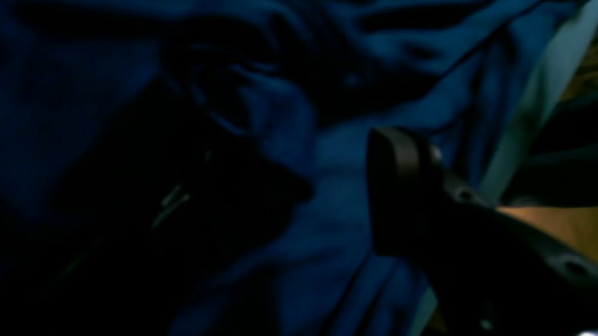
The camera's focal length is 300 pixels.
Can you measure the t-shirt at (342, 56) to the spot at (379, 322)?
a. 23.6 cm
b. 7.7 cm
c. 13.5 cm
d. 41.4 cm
c
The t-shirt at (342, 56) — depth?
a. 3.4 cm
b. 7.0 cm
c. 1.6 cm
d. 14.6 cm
d
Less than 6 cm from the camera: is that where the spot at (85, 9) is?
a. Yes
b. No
b
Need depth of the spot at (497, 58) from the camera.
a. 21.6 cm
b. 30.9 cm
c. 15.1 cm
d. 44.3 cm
a
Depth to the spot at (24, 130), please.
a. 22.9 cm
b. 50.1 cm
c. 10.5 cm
c
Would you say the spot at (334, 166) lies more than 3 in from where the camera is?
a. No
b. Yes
b
